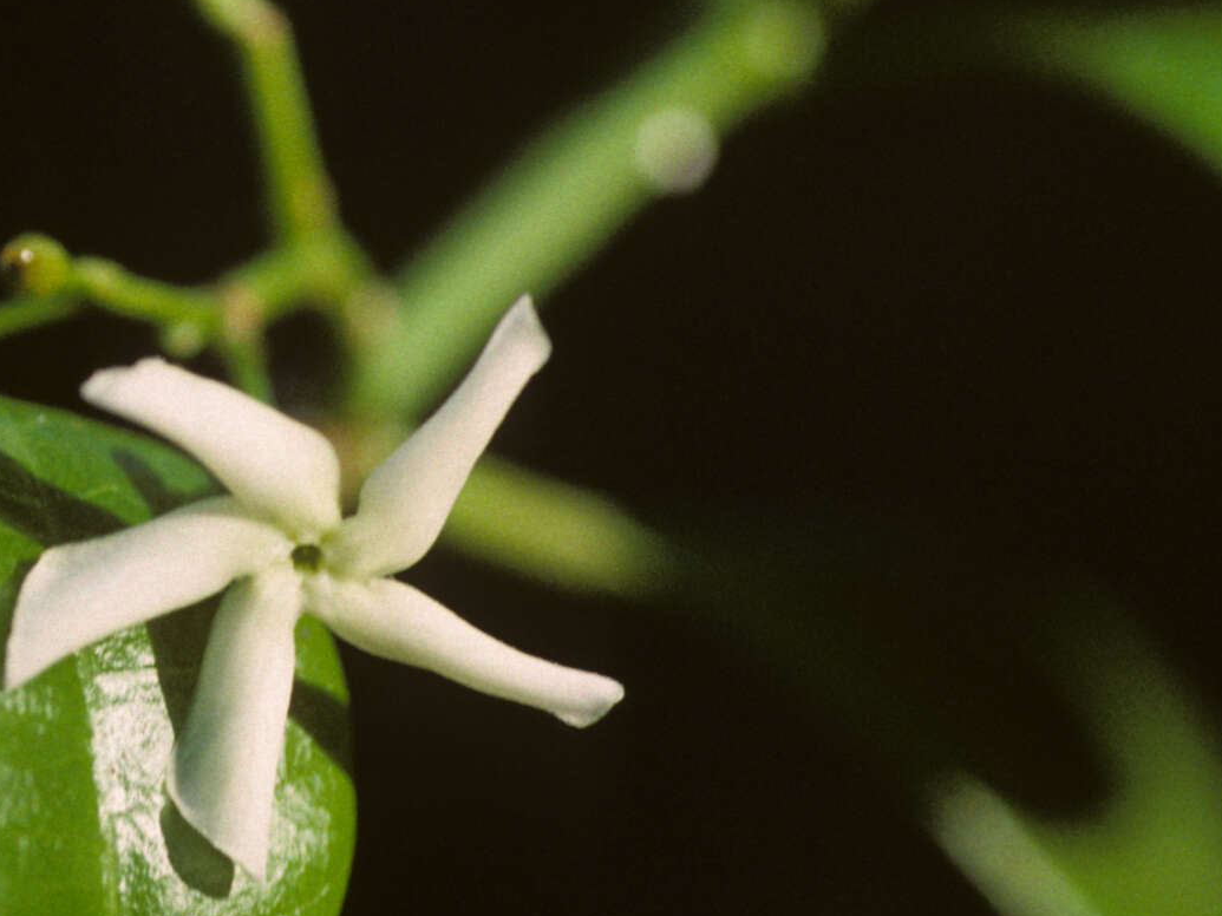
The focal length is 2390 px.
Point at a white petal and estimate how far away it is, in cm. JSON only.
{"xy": [241, 719], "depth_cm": 11.2}
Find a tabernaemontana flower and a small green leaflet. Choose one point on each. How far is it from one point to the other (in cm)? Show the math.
Tabernaemontana flower: at (286, 575), depth: about 11.8 cm
Small green leaflet: at (47, 793), depth: about 11.0 cm
Offset across the image: about 1.5 cm
Depth offset = 11.8 - 11.0 = 0.8 cm
Distance = sqrt(offset across the image^2 + depth offset^2) = sqrt(1.5^2 + 0.8^2) = 1.7 cm
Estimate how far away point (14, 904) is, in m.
0.108
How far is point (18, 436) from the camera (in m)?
0.117
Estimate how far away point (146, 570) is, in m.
0.112
